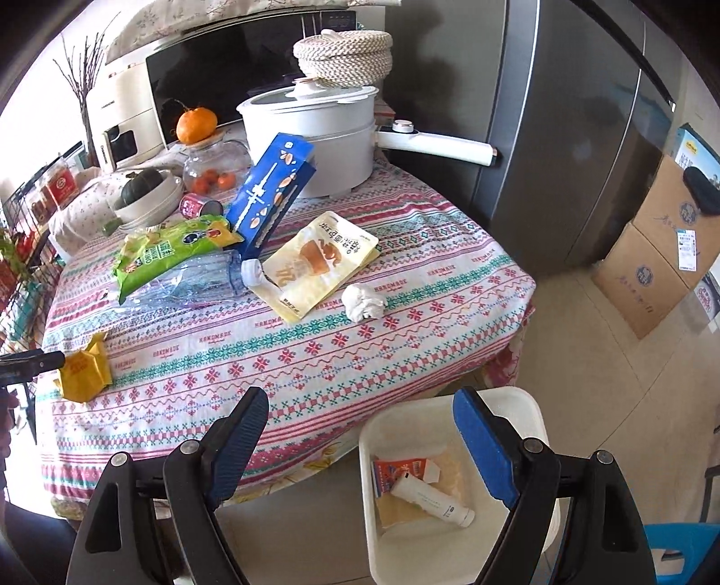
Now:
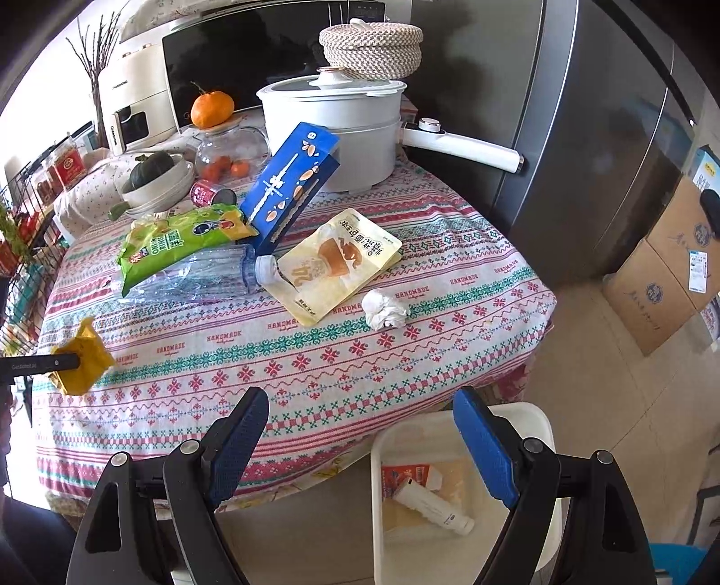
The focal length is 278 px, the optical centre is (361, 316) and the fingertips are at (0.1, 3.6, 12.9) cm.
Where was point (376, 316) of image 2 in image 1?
[355, 309]
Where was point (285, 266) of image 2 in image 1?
[269, 268]
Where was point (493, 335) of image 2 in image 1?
[471, 320]
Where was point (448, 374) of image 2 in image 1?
[427, 359]
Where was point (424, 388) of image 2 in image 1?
[404, 373]
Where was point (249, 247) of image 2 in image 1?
[235, 252]
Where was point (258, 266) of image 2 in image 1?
[244, 269]
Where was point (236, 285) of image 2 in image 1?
[225, 289]
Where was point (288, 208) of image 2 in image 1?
[270, 214]
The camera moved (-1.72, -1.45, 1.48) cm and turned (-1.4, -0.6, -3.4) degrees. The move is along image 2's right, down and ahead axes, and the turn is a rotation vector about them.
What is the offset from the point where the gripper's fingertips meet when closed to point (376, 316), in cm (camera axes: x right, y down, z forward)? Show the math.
Match in image 1: (355, 309)
Lens distortion: small
With the camera's turn undone = (355, 309) rotated by (1.4, 0.6, 3.4) degrees = (359, 302)
Shift in x = 359 - 376 = -17 px
Pixels from centre = 359 - 361 = -2 px
Depth = (focal length × move right - pixels from centre × move ahead) / shift = (278 × (-1.72) - (-2) × 1.48) / (-17) = (-478.16 - (-2.96)) / (-17) = -475.2 / (-17) = 28.0 cm
Right of the camera = (x - centre x) × depth / focal length = (376 - 361) × 28.0 / 278 = 1.5 cm
Down from the camera = (y - centre y) × depth / focal length = (316 - 316) × 28.0 / 278 = 0.0 cm
Offset = (right, down, depth) - fingertips = (1.5, 0.0, 28.0) - (0.1, 3.6, 12.9) = (1.4, -3.6, 15.1) cm
Is that point where the fingertips would close? no
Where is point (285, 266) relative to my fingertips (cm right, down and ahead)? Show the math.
Match in image 1: (269, 268)
Lens distortion: too large to triangulate
Depth ≈ 30.3 cm
Right of the camera ≈ -8.7 cm
Down from the camera ≈ -5.7 cm
Offset = (right, down, depth) - fingertips = (-8.7, -5.7, 30.3) - (0.1, 3.6, 12.9) = (-8.8, -9.3, 17.4) cm
Is that point where the fingertips would close? no
